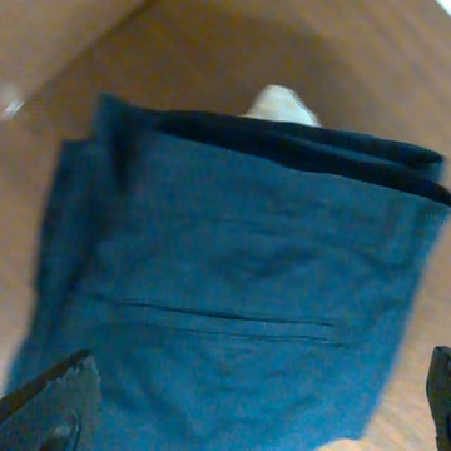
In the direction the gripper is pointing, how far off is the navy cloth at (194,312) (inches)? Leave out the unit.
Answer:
5.8
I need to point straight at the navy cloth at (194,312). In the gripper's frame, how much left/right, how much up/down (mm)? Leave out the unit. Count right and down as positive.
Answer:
(-47, 98)
